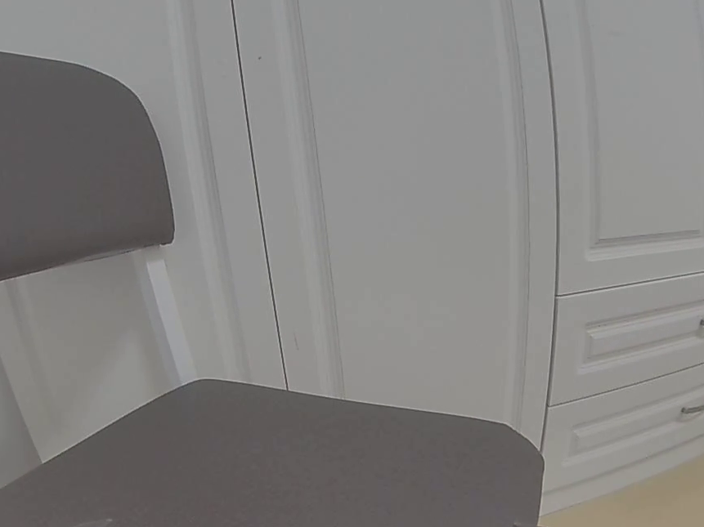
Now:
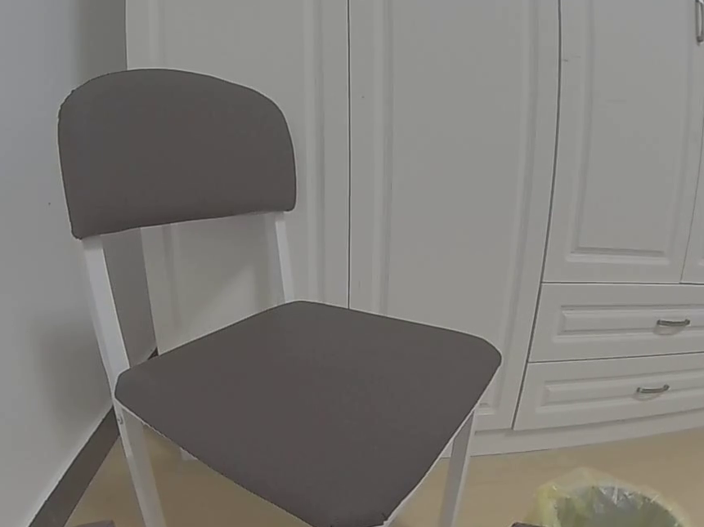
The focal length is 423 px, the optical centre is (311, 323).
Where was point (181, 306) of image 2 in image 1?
[53, 397]
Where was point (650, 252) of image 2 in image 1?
[684, 234]
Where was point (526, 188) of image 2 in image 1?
[520, 164]
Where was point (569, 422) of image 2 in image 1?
[604, 467]
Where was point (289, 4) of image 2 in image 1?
out of view
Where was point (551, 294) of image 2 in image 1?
[570, 310]
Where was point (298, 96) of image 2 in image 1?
[165, 73]
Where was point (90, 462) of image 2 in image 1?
out of view
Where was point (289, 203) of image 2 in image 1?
[163, 231]
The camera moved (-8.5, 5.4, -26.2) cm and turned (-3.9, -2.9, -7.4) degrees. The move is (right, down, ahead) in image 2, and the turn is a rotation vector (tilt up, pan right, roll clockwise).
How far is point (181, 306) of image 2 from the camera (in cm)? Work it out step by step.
In image 1: (53, 397)
Lens distortion: too large to triangulate
Depth by eye ≈ 82.5 cm
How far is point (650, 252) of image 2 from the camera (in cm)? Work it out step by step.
In image 1: (684, 234)
Lens distortion: too large to triangulate
Depth by eye ≈ 77.9 cm
